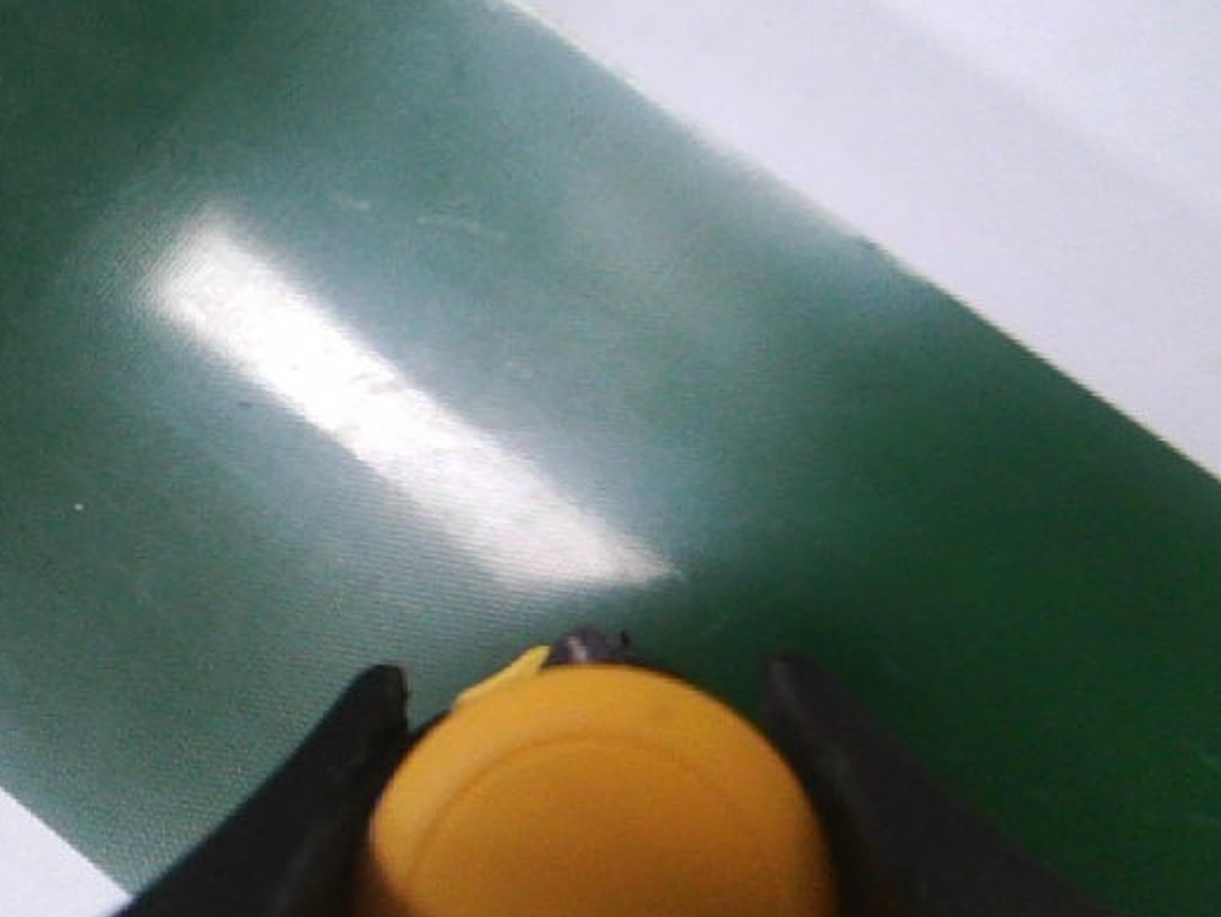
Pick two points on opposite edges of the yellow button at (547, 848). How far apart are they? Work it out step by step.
True size ≈ 3.5 cm
Opposite edges: (368, 848), (823, 848)
Size in pixels = 823 - 368 = 455 px
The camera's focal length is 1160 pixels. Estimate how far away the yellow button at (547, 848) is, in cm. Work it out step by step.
Depth = focal length × true size / size in pixels = 1160 × 3.5 / 455 = 8.9 cm
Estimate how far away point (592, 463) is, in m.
0.176
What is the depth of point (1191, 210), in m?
0.251
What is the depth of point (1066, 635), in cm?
17.0
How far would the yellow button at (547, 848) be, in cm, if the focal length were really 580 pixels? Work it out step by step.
Depth = focal length × true size / size in pixels = 580 × 3.5 / 455 = 4.5 cm
